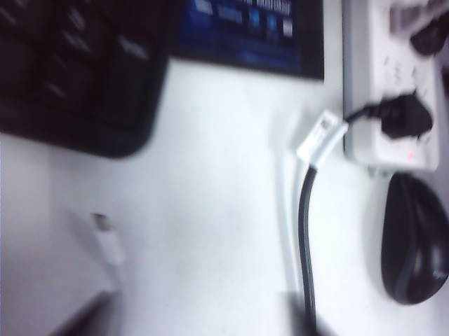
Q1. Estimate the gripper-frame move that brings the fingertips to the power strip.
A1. 12.5 centimeters right, 2.8 centimeters up and 18.9 centimeters forward.

